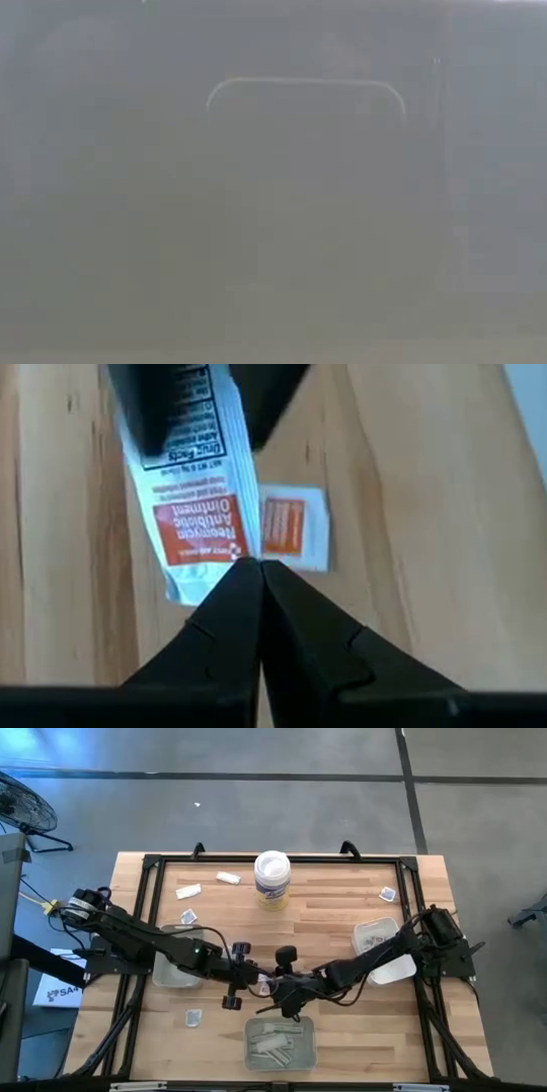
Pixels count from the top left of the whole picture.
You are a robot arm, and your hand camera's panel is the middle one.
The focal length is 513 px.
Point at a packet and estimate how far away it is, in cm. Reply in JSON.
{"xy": [208, 563], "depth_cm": 11.5}
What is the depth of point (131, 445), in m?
0.110
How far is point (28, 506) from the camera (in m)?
0.208
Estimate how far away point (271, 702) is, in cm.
9.3
